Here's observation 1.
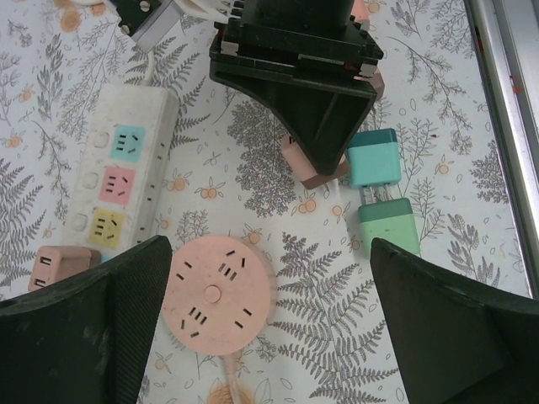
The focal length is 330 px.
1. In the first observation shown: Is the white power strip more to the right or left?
left
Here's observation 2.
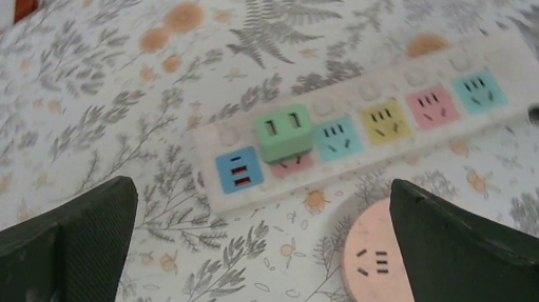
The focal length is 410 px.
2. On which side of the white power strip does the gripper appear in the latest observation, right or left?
left
